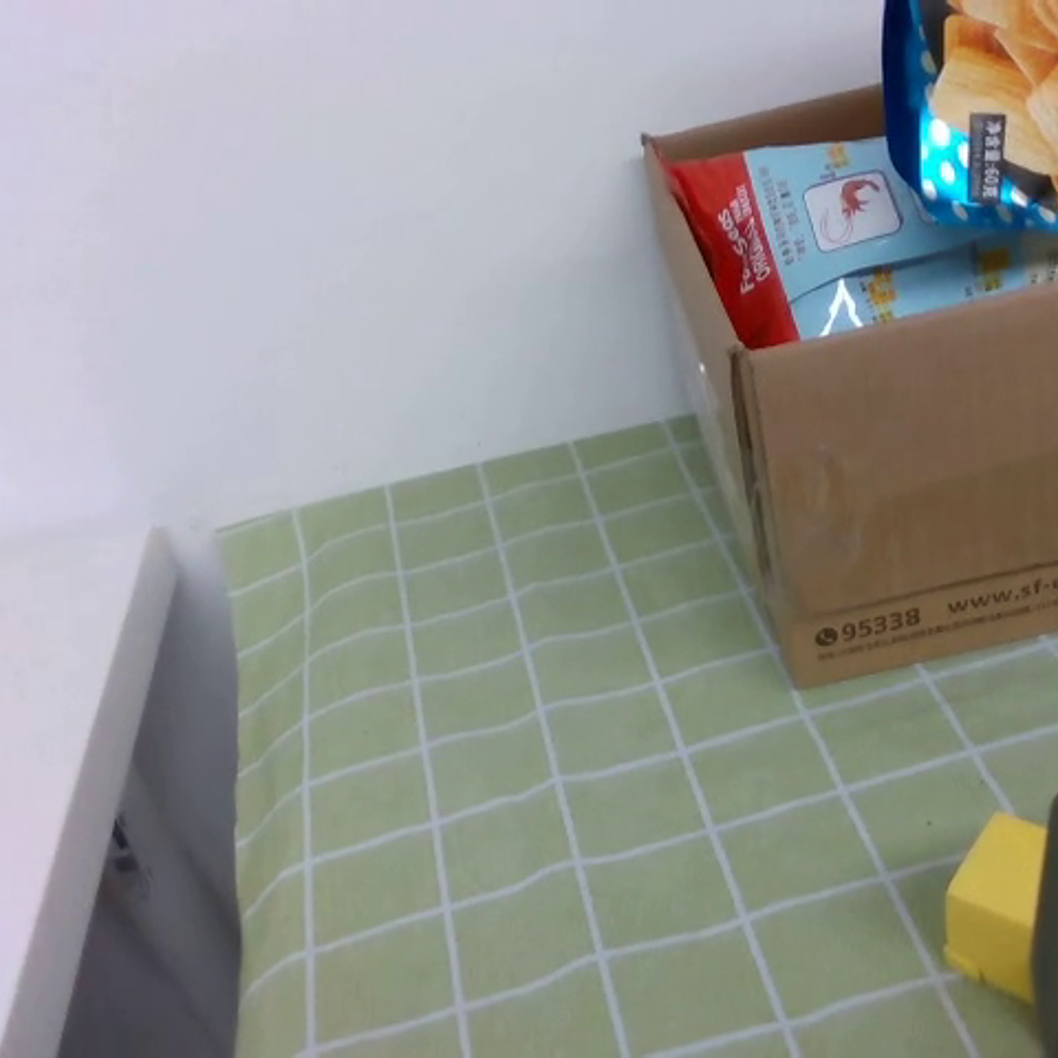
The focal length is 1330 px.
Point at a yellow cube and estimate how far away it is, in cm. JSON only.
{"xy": [997, 904], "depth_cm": 39.4}
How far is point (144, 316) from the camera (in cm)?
63.4
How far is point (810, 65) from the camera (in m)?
0.61
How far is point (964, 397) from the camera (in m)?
0.45
